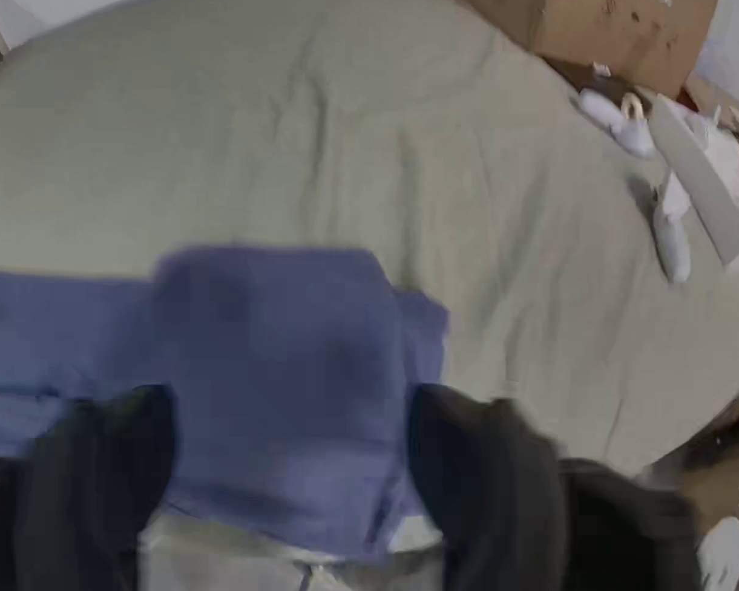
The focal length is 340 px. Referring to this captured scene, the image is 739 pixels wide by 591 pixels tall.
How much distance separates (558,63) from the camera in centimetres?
48.9

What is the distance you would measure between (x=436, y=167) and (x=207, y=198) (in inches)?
8.38

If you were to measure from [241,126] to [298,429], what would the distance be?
29.9cm

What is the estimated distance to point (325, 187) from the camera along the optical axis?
28.2cm

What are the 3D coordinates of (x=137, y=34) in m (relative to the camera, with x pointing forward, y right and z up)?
(0.431, -0.438, 0.519)

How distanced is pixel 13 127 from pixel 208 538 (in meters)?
0.647

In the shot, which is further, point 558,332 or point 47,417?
point 558,332

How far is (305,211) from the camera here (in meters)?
0.270

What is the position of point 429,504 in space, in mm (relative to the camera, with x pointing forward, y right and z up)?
(92, 21, -62)

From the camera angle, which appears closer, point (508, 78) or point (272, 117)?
point (272, 117)

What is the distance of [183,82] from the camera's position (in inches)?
13.62

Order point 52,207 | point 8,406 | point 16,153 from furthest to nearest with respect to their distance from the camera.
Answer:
point 16,153 → point 52,207 → point 8,406

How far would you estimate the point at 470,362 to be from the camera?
23.4cm

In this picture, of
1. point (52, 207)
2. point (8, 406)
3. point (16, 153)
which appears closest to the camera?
point (8, 406)

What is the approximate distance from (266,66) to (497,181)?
325mm

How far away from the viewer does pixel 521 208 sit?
0.989 feet

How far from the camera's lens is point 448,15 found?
1.719ft

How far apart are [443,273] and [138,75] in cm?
50.6

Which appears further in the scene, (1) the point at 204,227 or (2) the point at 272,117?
(2) the point at 272,117

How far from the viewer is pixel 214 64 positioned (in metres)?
0.369

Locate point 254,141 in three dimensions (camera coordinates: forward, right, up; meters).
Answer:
(0.301, -0.110, 0.152)

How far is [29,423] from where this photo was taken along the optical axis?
15.2 cm

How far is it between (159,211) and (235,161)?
0.284 feet
